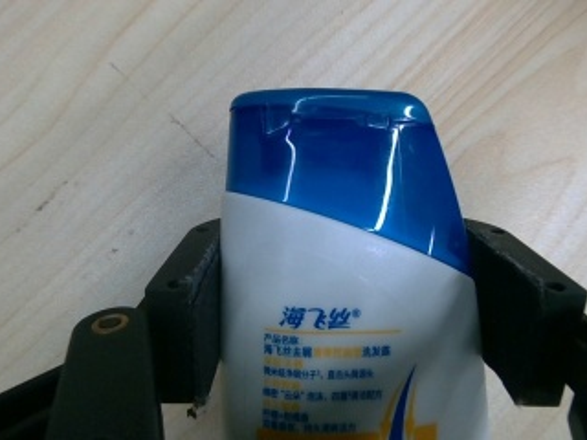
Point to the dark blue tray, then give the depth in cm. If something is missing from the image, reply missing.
missing
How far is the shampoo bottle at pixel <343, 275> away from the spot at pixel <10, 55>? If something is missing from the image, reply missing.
13.3cm
